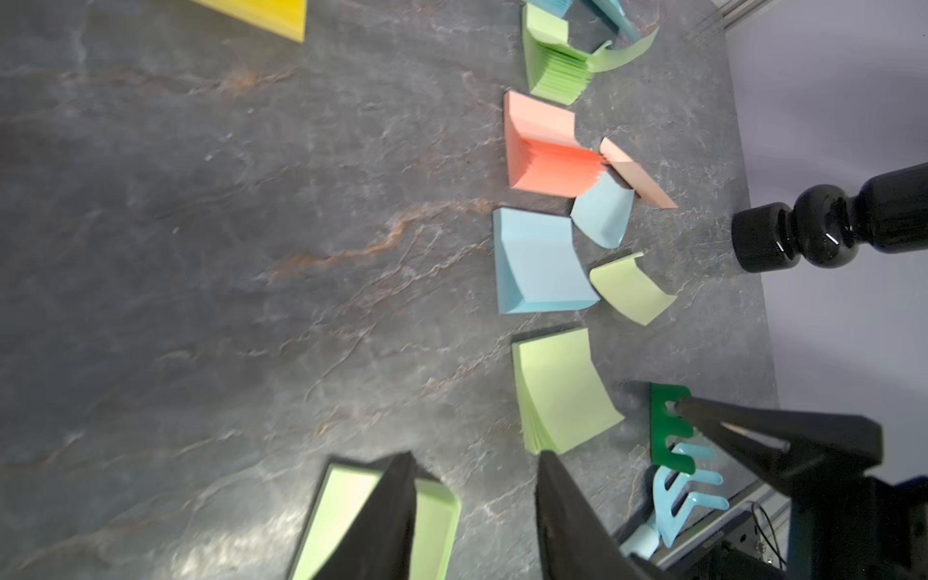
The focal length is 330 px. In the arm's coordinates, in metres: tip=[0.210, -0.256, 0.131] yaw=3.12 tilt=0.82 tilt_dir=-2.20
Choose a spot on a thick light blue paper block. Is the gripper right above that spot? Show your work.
Thick light blue paper block: pixel (543, 282)
Going straight down, the gripper lands at: (365, 408)
Gap right in the picture ≈ 0.116 m
Gap up in the picture ≈ 0.077 m
Picture right, in the arm's axes = (cos(yaw), sin(yaw)) = (cos(3.12), sin(3.12)) = (-1.000, 0.022)
Picture up, in the arm's axes = (-sin(yaw), cos(yaw)) = (-0.022, -1.000)
Move = gap right * picture right + gap up * picture up = 0.116 * (-1.000, 0.022) + 0.077 * (-0.022, -1.000) = (-0.118, -0.074) m
New position = tip + move = (0.210, -0.256) + (-0.118, -0.074) = (0.092, -0.330) m
Distance to move = sqrt((-0.118)^2 + (-0.074)^2) = 0.139 m
Lined up (within 0.02 m)? 0.139 >= 0.02, so no
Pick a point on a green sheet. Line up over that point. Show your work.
Green sheet: pixel (568, 412)
Going straight down, the gripper lands at: (365, 408)
Gap right in the picture ≈ 0.141 m
Gap up in the picture ≈ -0.011 m
Picture right, in the arm's axes = (cos(yaw), sin(yaw)) = (cos(3.12), sin(3.12)) = (-1.000, 0.022)
Picture up, in the arm's axes = (-sin(yaw), cos(yaw)) = (-0.022, -1.000)
Move = gap right * picture right + gap up * picture up = 0.141 * (-1.000, 0.022) + (-0.011) * (-0.022, -1.000) = (-0.141, 0.014) m
New position = tip + move = (0.210, -0.256) + (-0.141, 0.014) = (0.069, -0.242) m
Distance to move = sqrt((-0.141)^2 + 0.014^2) = 0.142 m
Lined up to begin with (within 0.02 m)? 0.142 >= 0.02, so no
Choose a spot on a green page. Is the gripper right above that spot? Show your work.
Green page: pixel (623, 284)
Going straight down, the gripper lands at: (365, 408)
Gap right in the picture ≈ 0.238 m
Gap up in the picture ≈ 0.089 m
Picture right, in the arm's axes = (cos(yaw), sin(yaw)) = (cos(3.12), sin(3.12)) = (-1.000, 0.022)
Picture up, in the arm's axes = (-sin(yaw), cos(yaw)) = (-0.022, -1.000)
Move = gap right * picture right + gap up * picture up = 0.238 * (-1.000, 0.022) + 0.089 * (-0.022, -1.000) = (-0.240, -0.084) m
New position = tip + move = (0.210, -0.256) + (-0.240, -0.084) = (-0.030, -0.340) m
Distance to move = sqrt((-0.240)^2 + (-0.084)^2) = 0.254 m
Lined up (within 0.02 m)? 0.254 >= 0.02, so no
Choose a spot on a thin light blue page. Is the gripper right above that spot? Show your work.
Thin light blue page: pixel (601, 212)
Going straight down, the gripper lands at: (365, 408)
Gap right in the picture ≈ 0.217 m
Gap up in the picture ≈ 0.155 m
Picture right, in the arm's axes = (cos(yaw), sin(yaw)) = (cos(3.12), sin(3.12)) = (-1.000, 0.022)
Picture up, in the arm's axes = (-sin(yaw), cos(yaw)) = (-0.022, -1.000)
Move = gap right * picture right + gap up * picture up = 0.217 * (-1.000, 0.022) + 0.155 * (-0.022, -1.000) = (-0.220, -0.150) m
New position = tip + move = (0.210, -0.256) + (-0.220, -0.150) = (-0.010, -0.406) m
Distance to move = sqrt((-0.220)^2 + (-0.150)^2) = 0.266 m
Lined up (within 0.02 m)? 0.266 >= 0.02, so no
